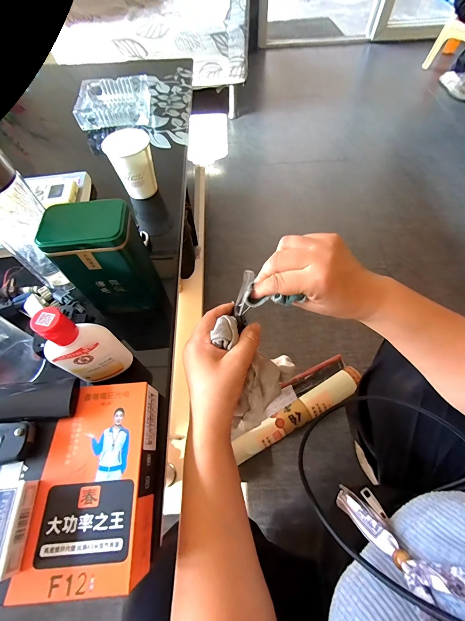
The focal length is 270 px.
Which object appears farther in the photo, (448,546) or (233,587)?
(233,587)

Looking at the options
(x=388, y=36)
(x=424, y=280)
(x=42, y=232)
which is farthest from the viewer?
(x=388, y=36)

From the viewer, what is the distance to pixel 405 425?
364 mm

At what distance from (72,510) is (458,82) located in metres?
2.163

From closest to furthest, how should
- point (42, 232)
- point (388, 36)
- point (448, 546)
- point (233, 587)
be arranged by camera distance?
point (448, 546) < point (233, 587) < point (42, 232) < point (388, 36)

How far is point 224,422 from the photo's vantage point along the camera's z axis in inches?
10.59

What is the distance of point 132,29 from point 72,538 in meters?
1.599

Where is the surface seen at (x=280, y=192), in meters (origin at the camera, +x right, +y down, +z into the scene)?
(0.194, -0.479, 1.118)

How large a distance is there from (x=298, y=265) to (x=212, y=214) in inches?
33.07

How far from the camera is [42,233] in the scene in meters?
0.267

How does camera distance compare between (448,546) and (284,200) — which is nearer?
(448,546)

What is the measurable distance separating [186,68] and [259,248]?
21.19 inches

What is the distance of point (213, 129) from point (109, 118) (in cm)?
86.9

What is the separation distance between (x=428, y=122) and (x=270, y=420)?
1565mm

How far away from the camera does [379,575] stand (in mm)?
215

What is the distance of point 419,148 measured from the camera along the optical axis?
3.955 ft

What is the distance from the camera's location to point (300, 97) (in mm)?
1450

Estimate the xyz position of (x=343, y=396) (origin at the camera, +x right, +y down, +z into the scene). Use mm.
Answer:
(274, 210, 676)

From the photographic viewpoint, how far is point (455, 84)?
4.573 ft

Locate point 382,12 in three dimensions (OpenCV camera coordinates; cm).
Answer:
(91.7, -182.5, 168.3)

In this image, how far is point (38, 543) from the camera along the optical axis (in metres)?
0.214

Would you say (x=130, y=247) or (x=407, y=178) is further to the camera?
(x=407, y=178)

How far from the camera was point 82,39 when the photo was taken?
45.51 inches
